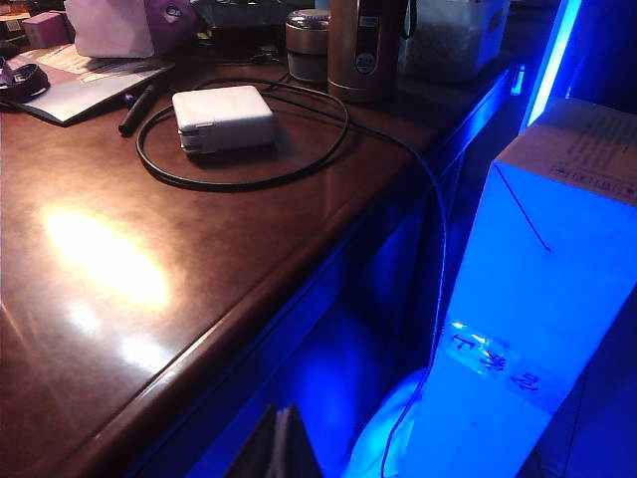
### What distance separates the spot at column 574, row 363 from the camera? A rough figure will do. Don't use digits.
Three hundred fifty-seven millimetres

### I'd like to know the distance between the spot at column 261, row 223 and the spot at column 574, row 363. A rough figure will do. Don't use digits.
Two hundred sixty-eight millimetres

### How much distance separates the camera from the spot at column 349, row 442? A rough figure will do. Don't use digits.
Eight hundred fifty-six millimetres

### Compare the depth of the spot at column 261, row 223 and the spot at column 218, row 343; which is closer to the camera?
The spot at column 218, row 343

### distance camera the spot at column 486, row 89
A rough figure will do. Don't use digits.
Five hundred twenty-three millimetres

